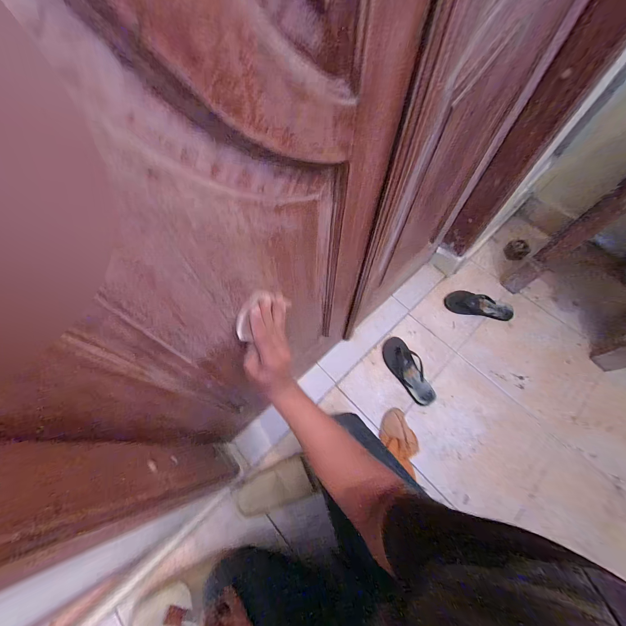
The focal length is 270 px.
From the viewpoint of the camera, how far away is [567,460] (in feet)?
2.86

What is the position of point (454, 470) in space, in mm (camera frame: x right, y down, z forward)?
(436, 485, 835)

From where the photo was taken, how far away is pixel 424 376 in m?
0.94

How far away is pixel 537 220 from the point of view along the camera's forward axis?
3.674ft

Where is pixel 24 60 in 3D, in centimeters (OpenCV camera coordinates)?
(-12.0, -10.5, 11.3)

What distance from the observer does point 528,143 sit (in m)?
0.66

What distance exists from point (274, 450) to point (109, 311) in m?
0.73

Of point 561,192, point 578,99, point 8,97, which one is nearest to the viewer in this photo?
point 8,97

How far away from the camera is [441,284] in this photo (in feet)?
3.62

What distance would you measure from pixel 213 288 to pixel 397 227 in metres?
0.42

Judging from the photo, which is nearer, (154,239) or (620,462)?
(154,239)

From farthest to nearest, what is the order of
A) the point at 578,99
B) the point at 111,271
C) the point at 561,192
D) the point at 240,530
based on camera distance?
the point at 561,192 > the point at 240,530 > the point at 578,99 > the point at 111,271

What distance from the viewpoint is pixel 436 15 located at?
9.26 inches

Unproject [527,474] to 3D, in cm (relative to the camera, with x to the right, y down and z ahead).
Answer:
(67.5, 50.6, 85.3)

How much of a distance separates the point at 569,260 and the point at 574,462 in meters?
0.66

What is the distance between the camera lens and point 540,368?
3.120 ft

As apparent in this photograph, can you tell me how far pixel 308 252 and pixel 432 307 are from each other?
2.682 feet

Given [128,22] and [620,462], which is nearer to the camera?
[128,22]

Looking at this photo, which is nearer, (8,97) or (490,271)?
(8,97)

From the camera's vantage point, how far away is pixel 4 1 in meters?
0.10

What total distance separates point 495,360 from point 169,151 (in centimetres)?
114.2

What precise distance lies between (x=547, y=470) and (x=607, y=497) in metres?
0.19

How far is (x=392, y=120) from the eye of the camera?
12.35 inches
